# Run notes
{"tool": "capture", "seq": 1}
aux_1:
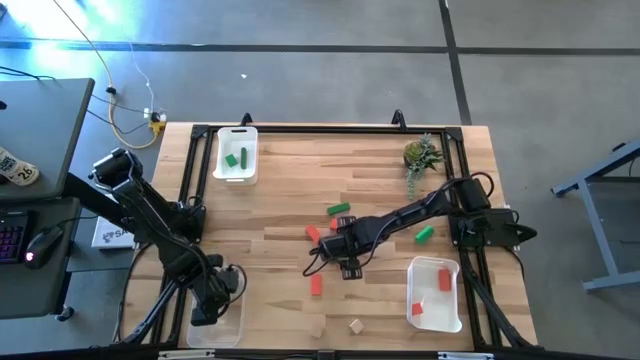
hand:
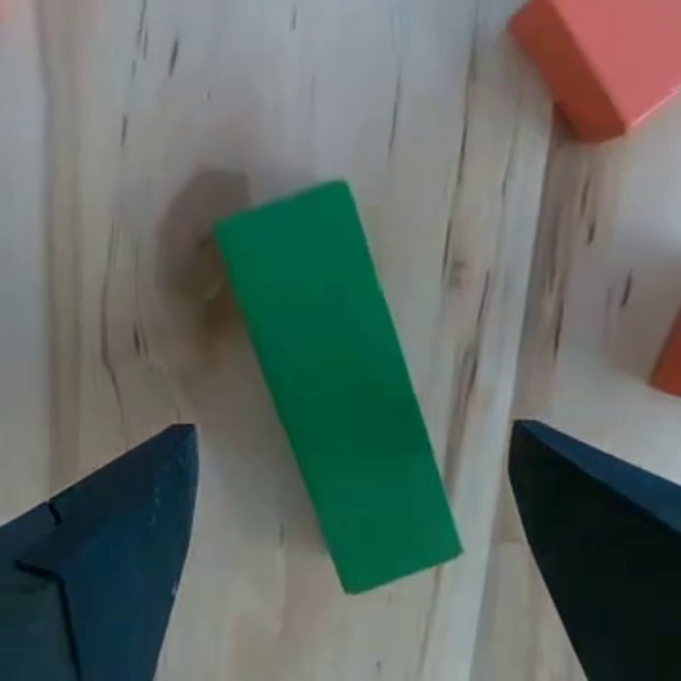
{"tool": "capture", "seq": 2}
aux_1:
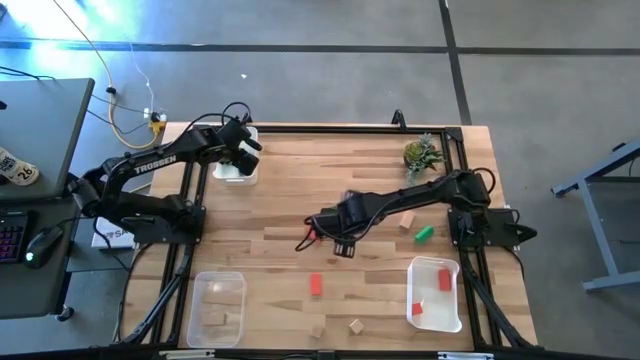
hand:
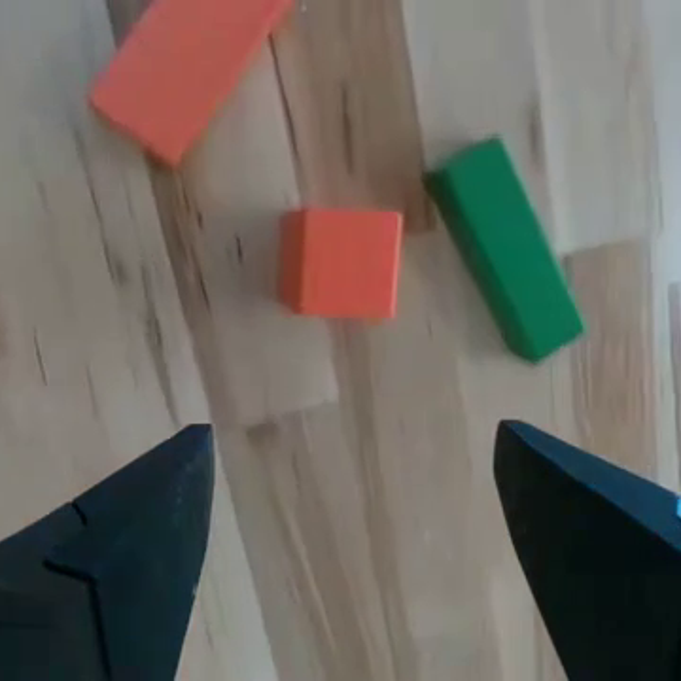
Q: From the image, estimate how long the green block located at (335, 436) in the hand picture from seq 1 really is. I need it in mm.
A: 76 millimeters
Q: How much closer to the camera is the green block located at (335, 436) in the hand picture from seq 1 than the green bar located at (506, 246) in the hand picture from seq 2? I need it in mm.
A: 86 millimeters
